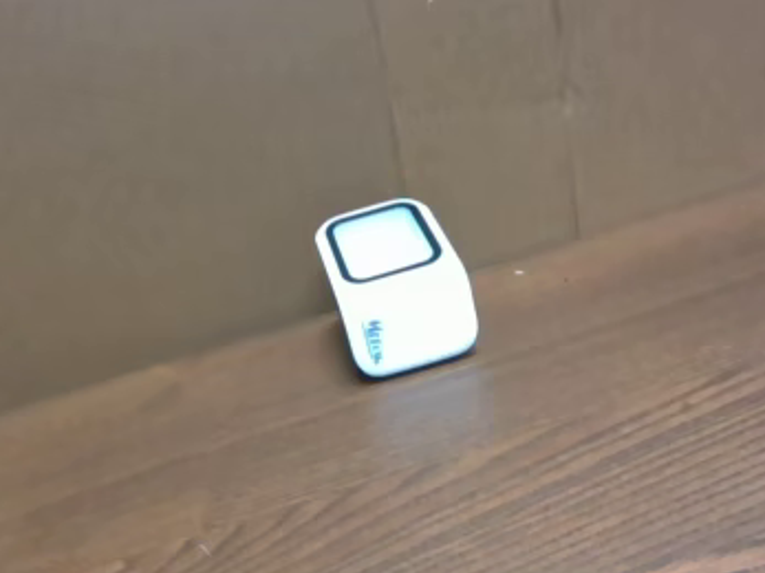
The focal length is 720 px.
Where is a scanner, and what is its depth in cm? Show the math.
Location: (397, 289)
Endpoints: (335, 305), (464, 268)
Size in the image = sqrt((464 - 335)^2 + (305 - 268)^2) = 134 px
Real size ≈ 9.1 cm
Distance = focal length * real size / size in the image = 720 * 9.1 / 134 = 48.9 cm
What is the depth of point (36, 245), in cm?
58.4
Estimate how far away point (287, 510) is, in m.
0.407
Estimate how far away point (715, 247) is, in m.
0.553
